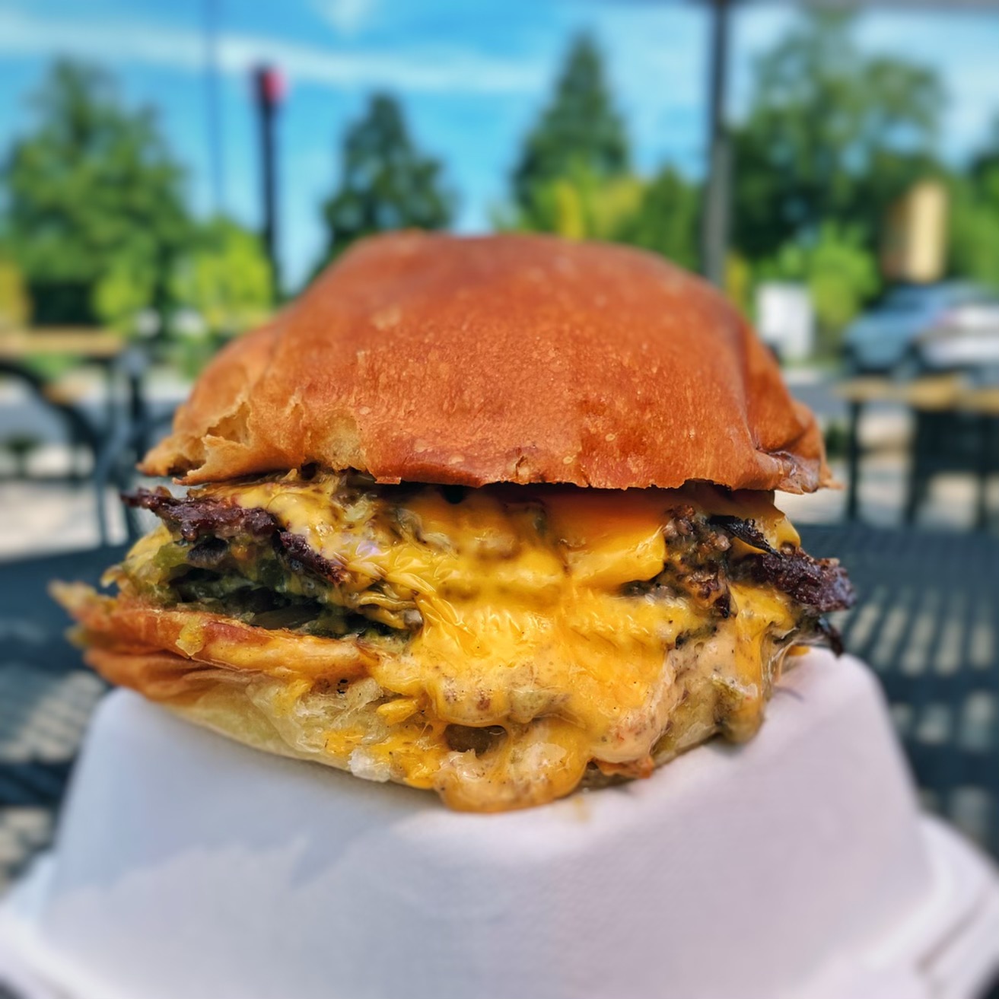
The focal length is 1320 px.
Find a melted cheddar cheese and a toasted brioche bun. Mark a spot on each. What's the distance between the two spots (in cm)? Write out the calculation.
Melted cheddar cheese: pixel (522, 638), depth ≈ 19.9 cm
Toasted brioche bun: pixel (501, 377), depth ≈ 20.3 cm
Offset in the image plane ≈ 4.0 cm
Depth offset = 20.3 - 19.9 = 0.4 cm
Distance = √(offset in the image plane² + depth offset²) = √(4.0² + 0.4²) = 4.0 cm
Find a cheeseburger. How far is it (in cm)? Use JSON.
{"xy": [476, 526], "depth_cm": 20.4}
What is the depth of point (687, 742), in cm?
21.3
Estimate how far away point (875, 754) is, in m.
0.25
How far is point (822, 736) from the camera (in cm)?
23.6
